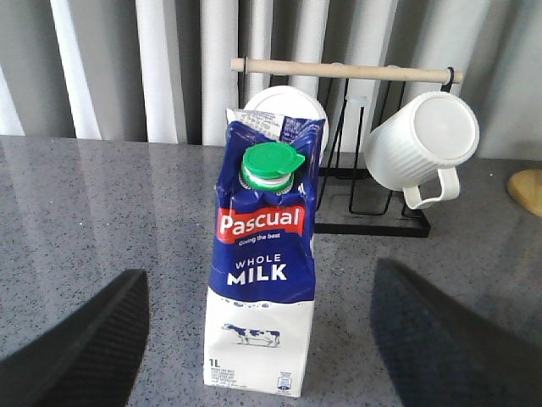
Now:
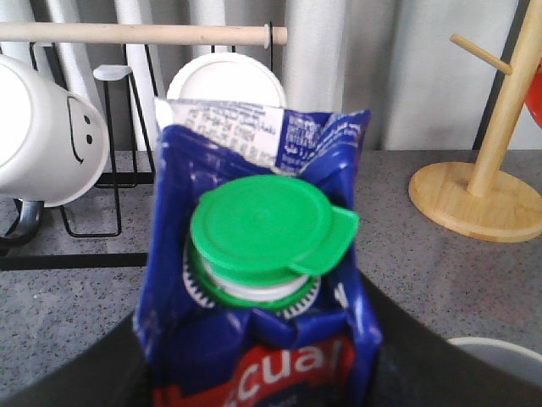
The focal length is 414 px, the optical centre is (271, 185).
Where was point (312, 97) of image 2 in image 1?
hidden
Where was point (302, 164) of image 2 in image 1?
moved
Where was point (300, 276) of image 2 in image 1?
moved
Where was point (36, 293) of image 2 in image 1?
hidden
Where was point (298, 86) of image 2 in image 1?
hidden
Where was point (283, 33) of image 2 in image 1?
[459, 76]
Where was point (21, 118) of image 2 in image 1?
hidden
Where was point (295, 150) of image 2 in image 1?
moved
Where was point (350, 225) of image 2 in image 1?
moved
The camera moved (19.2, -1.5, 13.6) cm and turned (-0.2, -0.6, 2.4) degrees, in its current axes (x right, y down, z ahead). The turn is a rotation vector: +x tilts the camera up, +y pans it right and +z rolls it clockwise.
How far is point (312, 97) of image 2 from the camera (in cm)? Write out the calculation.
Match in image 1: hidden, so can't triangulate
Depth by eye: about 48.4 cm
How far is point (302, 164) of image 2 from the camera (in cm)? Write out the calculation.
Match in image 1: it moved, so can't triangulate
Depth by eye: about 10.2 cm
